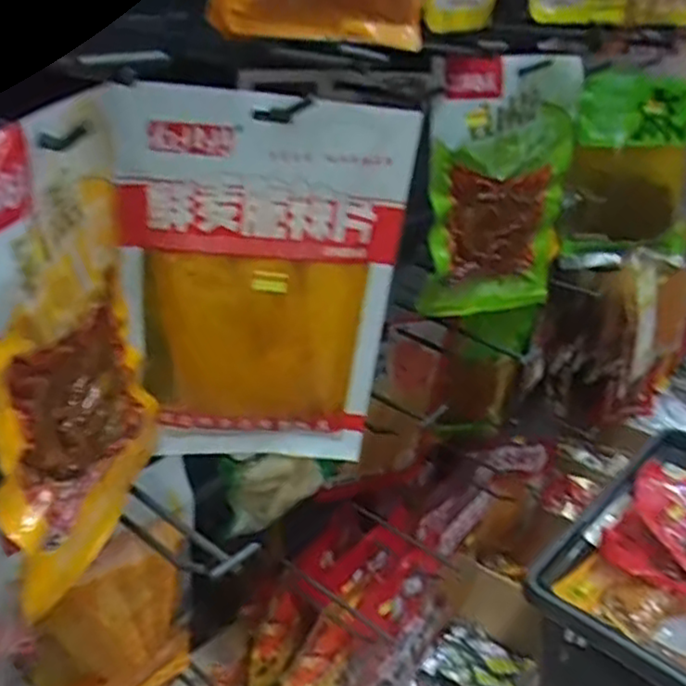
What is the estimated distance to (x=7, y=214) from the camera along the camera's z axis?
0.947ft

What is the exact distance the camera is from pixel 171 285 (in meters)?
0.450

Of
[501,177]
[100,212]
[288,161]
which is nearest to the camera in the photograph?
[100,212]

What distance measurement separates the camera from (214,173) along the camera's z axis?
428mm

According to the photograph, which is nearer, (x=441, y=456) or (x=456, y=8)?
(x=456, y=8)

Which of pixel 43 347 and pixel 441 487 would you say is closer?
pixel 43 347

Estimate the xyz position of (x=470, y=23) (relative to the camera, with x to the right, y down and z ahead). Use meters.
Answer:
(0.102, -0.256, 0.566)

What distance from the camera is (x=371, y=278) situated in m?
0.476

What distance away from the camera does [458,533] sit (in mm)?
1044

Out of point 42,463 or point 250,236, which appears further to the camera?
point 250,236

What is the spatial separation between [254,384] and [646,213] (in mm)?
661

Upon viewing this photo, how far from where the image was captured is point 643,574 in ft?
2.701

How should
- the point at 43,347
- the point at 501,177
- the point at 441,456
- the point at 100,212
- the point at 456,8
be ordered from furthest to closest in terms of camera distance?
the point at 441,456, the point at 501,177, the point at 456,8, the point at 100,212, the point at 43,347

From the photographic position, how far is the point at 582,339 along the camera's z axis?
1202 millimetres

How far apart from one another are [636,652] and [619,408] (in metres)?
1.058

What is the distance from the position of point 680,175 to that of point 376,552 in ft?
2.014

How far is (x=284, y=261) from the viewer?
0.455 meters

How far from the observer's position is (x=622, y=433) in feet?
5.828

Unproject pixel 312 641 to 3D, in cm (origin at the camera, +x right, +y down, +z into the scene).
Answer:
(-3.5, 34.7, 82.0)

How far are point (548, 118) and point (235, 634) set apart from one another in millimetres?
675

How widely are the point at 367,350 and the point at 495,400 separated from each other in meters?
0.578

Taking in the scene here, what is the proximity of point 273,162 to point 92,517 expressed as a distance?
0.773 ft

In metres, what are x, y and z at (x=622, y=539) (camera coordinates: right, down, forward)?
(0.340, 0.240, 0.860)
